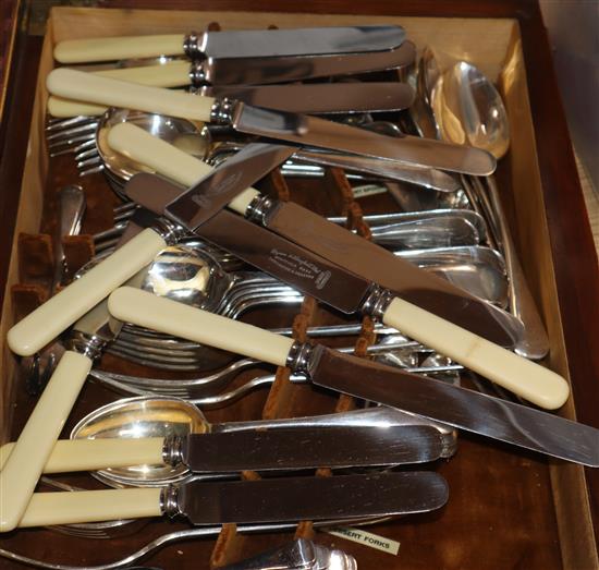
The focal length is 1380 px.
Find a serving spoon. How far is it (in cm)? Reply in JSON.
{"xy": [492, 135], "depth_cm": 79.8}
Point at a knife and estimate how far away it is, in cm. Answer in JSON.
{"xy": [269, 121], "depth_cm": 73.7}
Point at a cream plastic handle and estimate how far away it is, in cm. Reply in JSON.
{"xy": [478, 355], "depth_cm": 65.5}
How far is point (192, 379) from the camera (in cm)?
69.2
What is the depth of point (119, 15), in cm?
80.7
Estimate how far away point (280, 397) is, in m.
0.656
